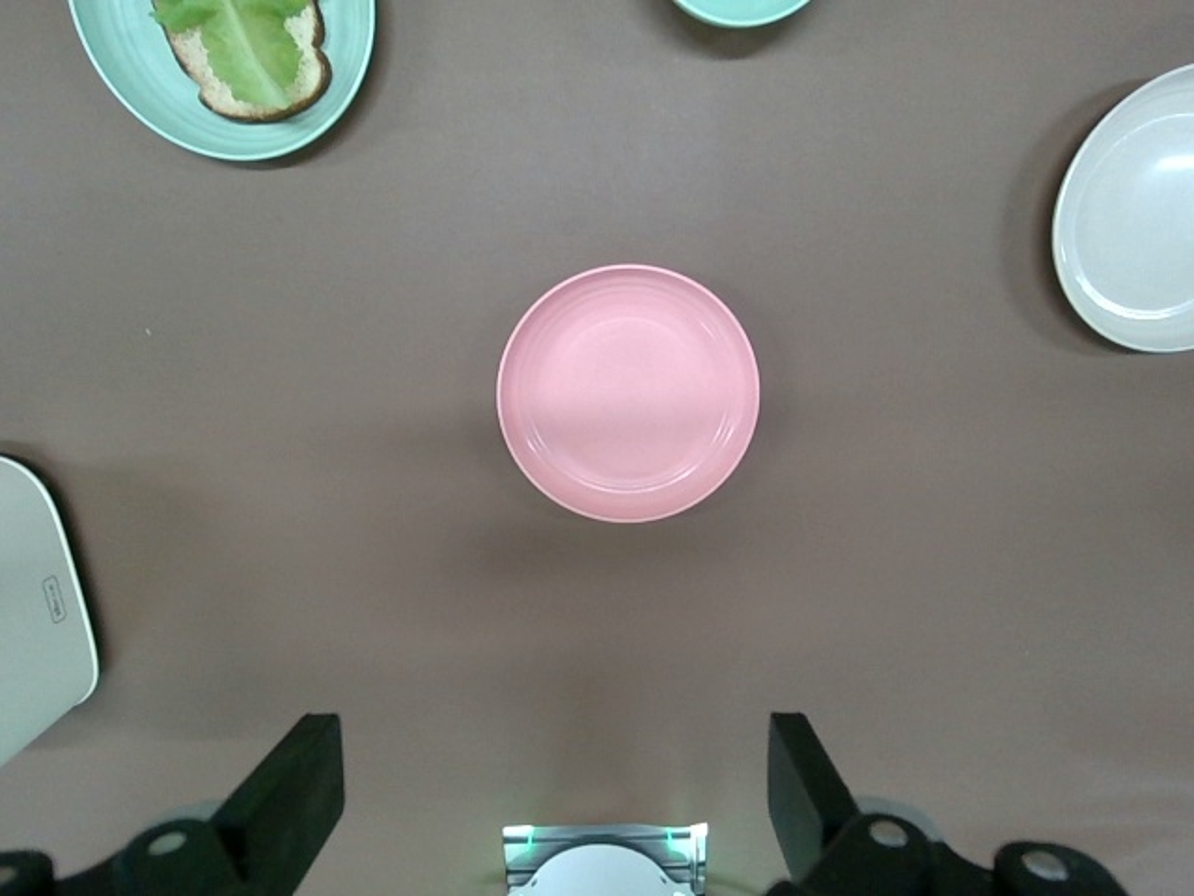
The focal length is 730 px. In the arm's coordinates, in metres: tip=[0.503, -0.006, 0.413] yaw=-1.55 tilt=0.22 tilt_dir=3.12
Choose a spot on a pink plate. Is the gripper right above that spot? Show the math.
Pink plate: pixel (627, 378)
Where the gripper would land: (592, 373)
Gap right in the picture ≈ 0.028 m
Gap up in the picture ≈ -0.005 m
Picture right, in the arm's axes = (cos(yaw), sin(yaw)) = (cos(-1.55), sin(-1.55)) = (0.021, -1.000)
Picture up, in the arm's axes = (-sin(yaw), cos(yaw)) = (1.000, 0.021)
Move = gap right × picture right + gap up × picture up = 0.028 × (0.021, -1.000) + (-0.005) × (1.000, 0.021) = (-0.004, -0.028) m
Goal = tip + move = (0.503, -0.006) + (-0.004, -0.028) = (0.499, -0.034) m
Length of the move = √((-0.004)² + (-0.028)²) = 0.028 m
Lined up (within 0.02 m)? 0.028 ≥ 0.02, so no
